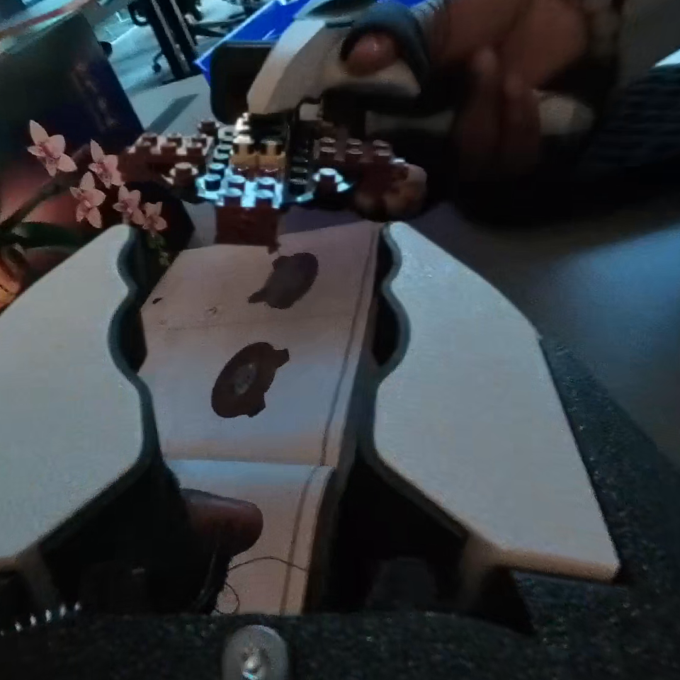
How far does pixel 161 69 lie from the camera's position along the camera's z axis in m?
3.813

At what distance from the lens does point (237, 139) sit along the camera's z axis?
15.9cm

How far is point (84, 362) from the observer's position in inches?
3.32

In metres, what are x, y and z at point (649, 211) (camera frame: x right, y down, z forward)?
(0.162, -0.073, 0.330)

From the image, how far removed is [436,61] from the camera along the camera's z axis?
229 mm

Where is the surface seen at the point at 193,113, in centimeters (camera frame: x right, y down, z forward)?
(-20.2, -30.9, 71.6)

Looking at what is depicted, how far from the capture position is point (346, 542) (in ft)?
0.786

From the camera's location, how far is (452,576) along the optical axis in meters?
0.073

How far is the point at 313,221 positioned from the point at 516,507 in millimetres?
370

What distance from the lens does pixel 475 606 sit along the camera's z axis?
0.239 feet

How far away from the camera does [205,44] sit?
3.781m

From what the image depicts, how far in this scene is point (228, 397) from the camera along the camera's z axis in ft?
1.030

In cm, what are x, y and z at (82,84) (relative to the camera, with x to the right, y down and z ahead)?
(-17.4, -17.3, 34.3)
